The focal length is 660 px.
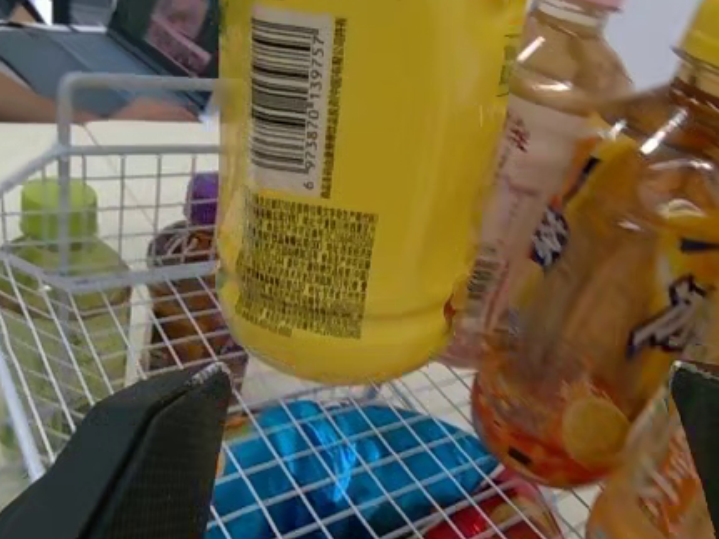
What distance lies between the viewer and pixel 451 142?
0.436 ft

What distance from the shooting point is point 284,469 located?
0.855 ft

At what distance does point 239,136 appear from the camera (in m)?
0.137

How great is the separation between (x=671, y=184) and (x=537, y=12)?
0.252ft

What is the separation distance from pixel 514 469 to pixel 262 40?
0.162 metres

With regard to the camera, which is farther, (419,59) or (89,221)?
(89,221)

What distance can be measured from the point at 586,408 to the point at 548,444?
1.9cm

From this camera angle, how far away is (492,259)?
0.228 meters

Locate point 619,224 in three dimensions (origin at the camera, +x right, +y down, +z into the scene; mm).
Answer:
(72, -12, 176)

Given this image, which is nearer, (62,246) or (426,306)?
(426,306)

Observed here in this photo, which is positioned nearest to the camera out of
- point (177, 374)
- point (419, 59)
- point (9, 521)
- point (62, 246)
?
point (9, 521)

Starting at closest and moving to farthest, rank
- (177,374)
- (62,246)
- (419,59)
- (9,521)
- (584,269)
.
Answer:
(9,521) < (177,374) < (419,59) < (584,269) < (62,246)

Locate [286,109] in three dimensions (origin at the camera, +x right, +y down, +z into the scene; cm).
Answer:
(-1.4, -3.0, 12.8)

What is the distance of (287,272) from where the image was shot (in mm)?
143

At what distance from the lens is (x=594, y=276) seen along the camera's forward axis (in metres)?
0.185

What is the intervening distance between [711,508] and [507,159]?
143mm

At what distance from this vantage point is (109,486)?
0.064 metres

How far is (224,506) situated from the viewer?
0.250 meters

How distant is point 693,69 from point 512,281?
0.082 metres

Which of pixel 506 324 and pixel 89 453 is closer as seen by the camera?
pixel 89 453

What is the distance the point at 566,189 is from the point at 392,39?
90 mm

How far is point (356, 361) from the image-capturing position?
14.9 cm

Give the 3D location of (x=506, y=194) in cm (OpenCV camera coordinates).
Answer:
(4.9, -2.5, 21.7)
